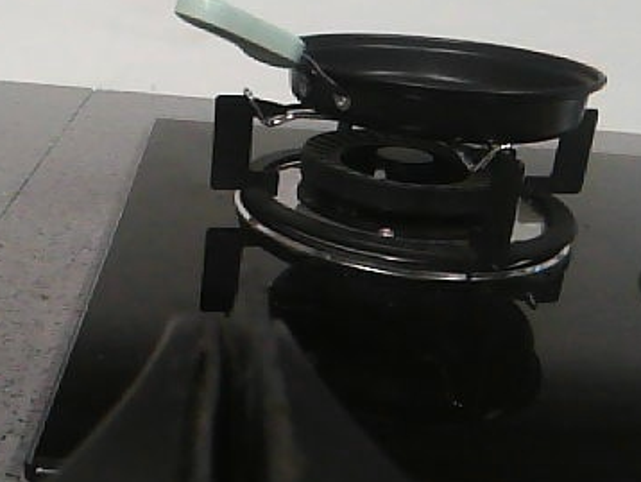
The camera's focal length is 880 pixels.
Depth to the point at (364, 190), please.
approx. 43.1 cm
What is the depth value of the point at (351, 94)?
approx. 38.9 cm
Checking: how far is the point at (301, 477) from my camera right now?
approx. 8.0 cm
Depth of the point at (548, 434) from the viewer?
approx. 30.4 cm
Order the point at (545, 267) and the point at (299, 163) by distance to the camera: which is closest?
the point at (545, 267)
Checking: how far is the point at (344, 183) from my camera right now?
approx. 43.6 cm
